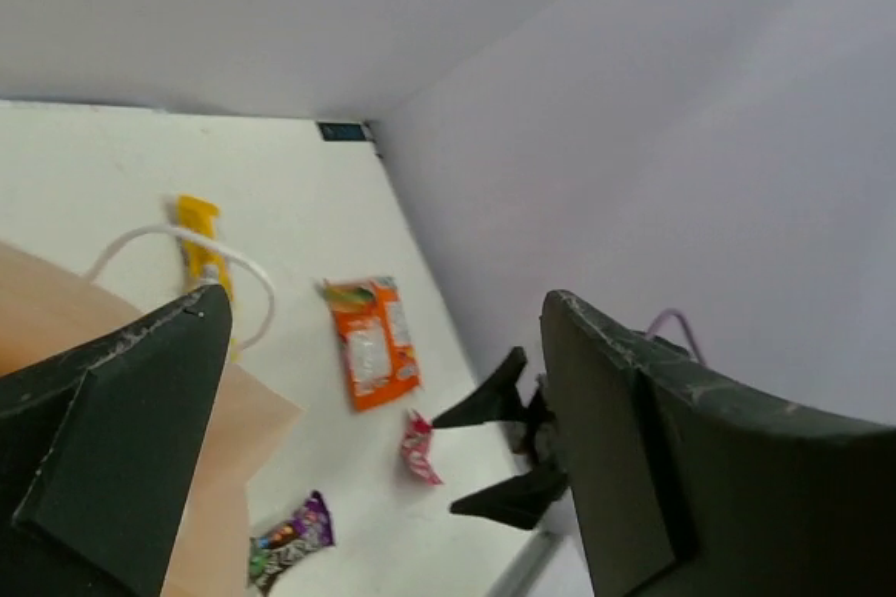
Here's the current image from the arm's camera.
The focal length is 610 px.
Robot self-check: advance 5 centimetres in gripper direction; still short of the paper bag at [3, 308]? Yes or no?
yes
